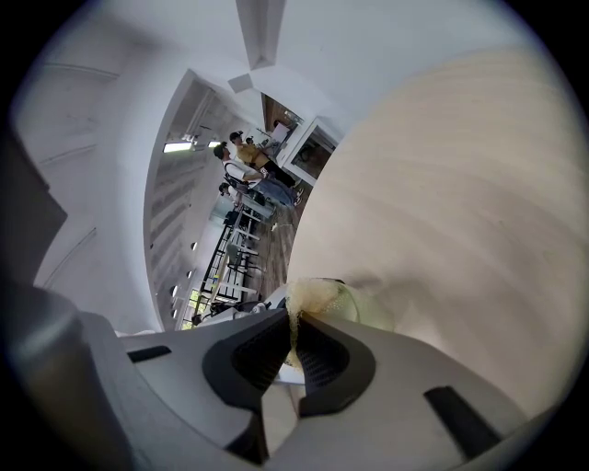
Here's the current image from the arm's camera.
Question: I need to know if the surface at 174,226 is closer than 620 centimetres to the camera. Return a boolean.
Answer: true

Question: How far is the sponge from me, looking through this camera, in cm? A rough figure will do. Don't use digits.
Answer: eleven centimetres

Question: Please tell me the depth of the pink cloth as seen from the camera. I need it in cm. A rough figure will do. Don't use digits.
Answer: pink cloth not found

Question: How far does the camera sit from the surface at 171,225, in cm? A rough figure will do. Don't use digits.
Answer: three hundred forty-six centimetres

